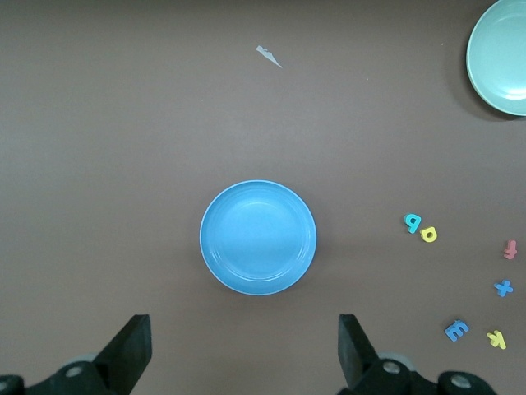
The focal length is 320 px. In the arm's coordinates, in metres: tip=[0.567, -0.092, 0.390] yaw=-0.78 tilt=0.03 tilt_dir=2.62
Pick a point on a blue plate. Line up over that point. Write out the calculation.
Blue plate: pixel (258, 228)
Where the gripper would land: (266, 215)
Offset right in the picture ≈ -0.014 m
Offset up in the picture ≈ -0.022 m
Picture right, in the arm's axes = (cos(yaw), sin(yaw)) = (cos(-0.78), sin(-0.78)) = (0.711, -0.703)
Picture up, in the arm's axes = (-sin(yaw), cos(yaw)) = (0.703, 0.711)
Move = offset right × picture right + offset up × picture up = -0.014 × (0.711, -0.703) + (-0.022) × (0.703, 0.711) = (-0.025, -0.006) m
Goal = tip + move = (0.567, -0.092) + (-0.025, -0.006) = (0.542, -0.098) m
Length of the move = √((-0.025)² + (-0.006)²) = 0.026 m
Lined up before moving (within 0.02 m)? 0.026 ≥ 0.02, so no
